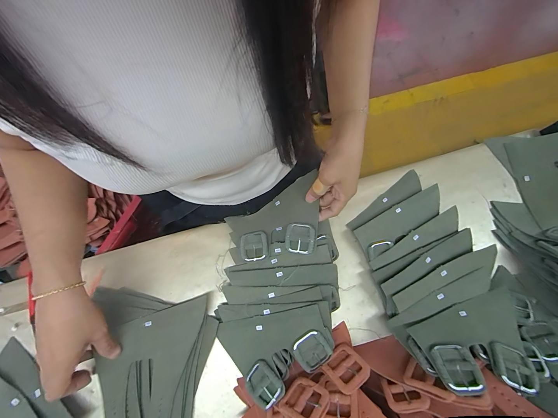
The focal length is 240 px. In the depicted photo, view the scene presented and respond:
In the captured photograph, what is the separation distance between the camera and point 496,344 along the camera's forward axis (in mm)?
292

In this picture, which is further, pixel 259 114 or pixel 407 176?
pixel 407 176

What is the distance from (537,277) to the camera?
0.368 meters

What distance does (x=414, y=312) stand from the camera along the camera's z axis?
330 millimetres

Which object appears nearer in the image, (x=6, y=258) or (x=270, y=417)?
(x=270, y=417)

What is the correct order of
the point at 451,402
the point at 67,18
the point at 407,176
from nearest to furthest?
the point at 67,18 → the point at 451,402 → the point at 407,176

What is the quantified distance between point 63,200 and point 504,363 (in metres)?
0.567

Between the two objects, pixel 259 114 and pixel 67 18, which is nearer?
pixel 67 18

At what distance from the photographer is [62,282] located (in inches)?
10.55

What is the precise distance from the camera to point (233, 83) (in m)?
0.174

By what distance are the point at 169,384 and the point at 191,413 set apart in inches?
2.01

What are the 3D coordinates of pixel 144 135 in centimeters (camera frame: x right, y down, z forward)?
(-10.3, -5.7, 18.1)

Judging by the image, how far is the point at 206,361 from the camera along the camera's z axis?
34.1cm

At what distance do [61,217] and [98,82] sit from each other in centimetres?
22.0

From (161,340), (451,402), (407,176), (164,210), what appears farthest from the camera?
(407,176)

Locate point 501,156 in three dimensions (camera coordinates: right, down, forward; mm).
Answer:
(411, -97, 434)

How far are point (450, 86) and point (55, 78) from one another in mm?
1875

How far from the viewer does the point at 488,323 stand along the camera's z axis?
1.028ft

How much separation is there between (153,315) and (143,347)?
44mm

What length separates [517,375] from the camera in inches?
10.72

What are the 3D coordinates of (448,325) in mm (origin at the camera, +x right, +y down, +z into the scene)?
(227, 156, 315)

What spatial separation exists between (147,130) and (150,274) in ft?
0.927

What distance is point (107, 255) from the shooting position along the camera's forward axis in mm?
390
